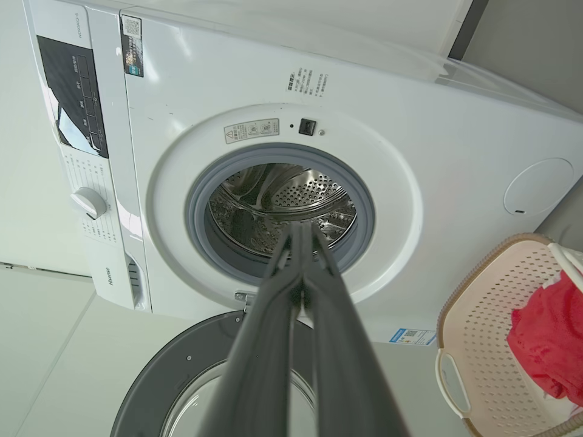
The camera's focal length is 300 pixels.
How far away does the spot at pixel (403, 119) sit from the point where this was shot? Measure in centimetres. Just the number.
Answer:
41.0
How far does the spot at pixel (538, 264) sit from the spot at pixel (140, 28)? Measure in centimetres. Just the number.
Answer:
67.1
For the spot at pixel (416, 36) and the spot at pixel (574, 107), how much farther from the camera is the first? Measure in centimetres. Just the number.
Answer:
34.2
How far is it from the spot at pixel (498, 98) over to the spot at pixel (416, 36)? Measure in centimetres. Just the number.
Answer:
60.6
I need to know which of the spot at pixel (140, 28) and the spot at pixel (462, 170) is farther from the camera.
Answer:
spot at pixel (462, 170)
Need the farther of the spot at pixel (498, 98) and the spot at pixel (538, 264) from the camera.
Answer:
spot at pixel (538, 264)
